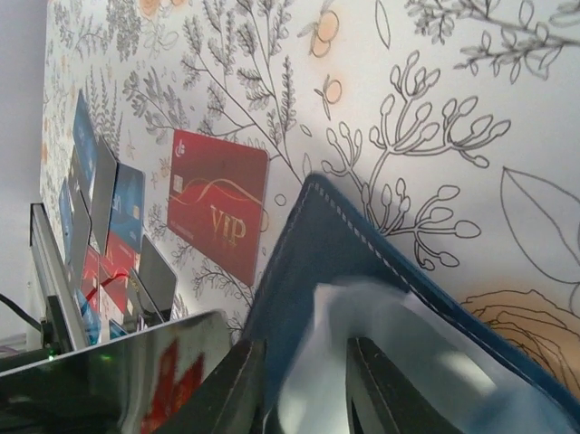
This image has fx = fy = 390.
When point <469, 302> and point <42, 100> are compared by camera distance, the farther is point <42, 100>.
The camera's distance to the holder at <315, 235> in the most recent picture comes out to 0.12m.
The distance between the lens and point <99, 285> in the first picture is 0.34m.
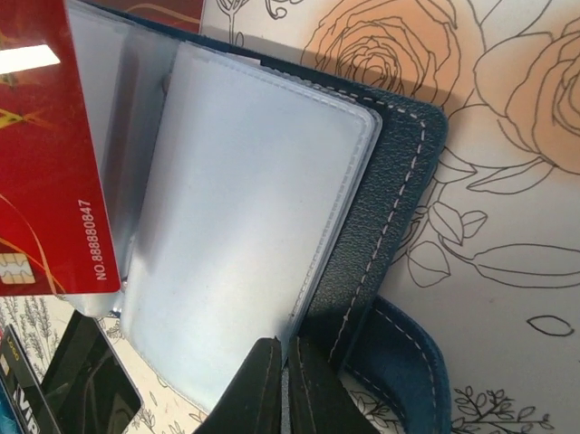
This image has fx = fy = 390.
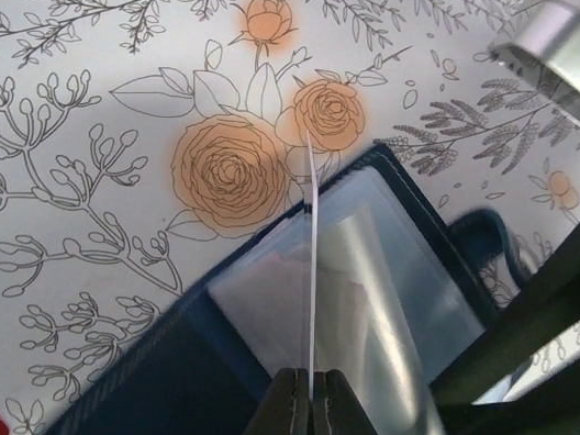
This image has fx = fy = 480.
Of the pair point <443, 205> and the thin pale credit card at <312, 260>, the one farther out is point <443, 205>.
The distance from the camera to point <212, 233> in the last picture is 0.15m.
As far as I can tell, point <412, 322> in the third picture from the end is 0.09m from the camera.
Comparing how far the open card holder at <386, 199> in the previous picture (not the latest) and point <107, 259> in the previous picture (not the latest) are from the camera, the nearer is the open card holder at <386, 199> in the previous picture (not the latest).
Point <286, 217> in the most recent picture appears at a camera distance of 0.16m.
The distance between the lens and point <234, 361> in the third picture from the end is 0.08m.
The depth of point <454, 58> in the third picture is 0.19m.
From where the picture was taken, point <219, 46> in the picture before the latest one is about 0.11m away.
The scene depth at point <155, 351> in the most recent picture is 0.14m.
